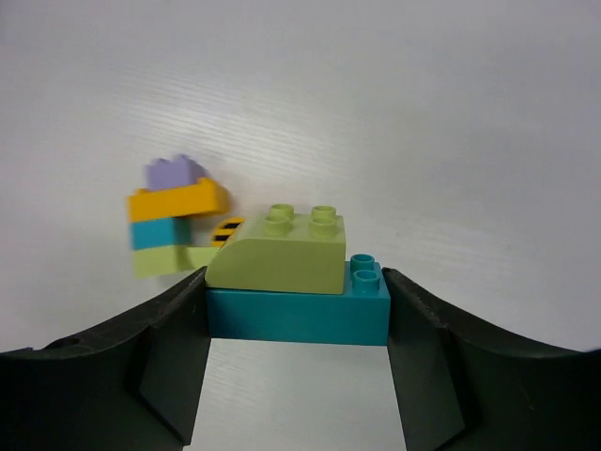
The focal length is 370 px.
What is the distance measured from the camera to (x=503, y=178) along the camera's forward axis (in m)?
0.26

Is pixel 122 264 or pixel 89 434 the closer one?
pixel 89 434

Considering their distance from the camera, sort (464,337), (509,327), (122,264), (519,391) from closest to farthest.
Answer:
(519,391), (464,337), (509,327), (122,264)

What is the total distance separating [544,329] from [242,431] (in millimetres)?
222

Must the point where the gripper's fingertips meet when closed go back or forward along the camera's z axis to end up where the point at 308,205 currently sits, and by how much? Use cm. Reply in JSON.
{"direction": "forward", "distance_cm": 12.1}

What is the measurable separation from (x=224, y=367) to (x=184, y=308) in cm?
18.3

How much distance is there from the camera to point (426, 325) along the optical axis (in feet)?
0.30

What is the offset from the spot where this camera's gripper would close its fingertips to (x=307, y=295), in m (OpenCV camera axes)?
(0.003, 0.003, -0.027)

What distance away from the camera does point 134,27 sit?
0.30 meters

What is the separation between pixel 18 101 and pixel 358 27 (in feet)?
0.93

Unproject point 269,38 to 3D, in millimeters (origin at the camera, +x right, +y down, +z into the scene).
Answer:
(-22, -141, 282)

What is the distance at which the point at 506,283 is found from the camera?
0.25 metres

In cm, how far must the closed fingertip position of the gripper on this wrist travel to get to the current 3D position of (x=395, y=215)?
13.6

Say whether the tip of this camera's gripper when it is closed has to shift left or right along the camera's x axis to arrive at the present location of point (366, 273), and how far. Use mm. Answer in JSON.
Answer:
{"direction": "right", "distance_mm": 25}

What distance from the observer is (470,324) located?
0.09 meters

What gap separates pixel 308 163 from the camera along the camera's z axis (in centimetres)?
27.2

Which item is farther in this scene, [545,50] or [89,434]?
[545,50]

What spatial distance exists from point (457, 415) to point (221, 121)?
0.840 ft

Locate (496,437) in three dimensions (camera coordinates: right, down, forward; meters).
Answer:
(0.034, 0.037, 0.063)

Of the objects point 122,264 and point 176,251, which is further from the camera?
point 122,264

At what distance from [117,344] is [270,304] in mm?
57

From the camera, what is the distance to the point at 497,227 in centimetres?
25.3

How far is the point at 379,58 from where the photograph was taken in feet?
0.89

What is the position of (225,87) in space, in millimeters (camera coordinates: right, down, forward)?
(-55, -105, 284)

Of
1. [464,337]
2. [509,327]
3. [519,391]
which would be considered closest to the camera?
[519,391]

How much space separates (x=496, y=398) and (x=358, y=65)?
25.9 cm

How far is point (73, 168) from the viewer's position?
0.30 meters
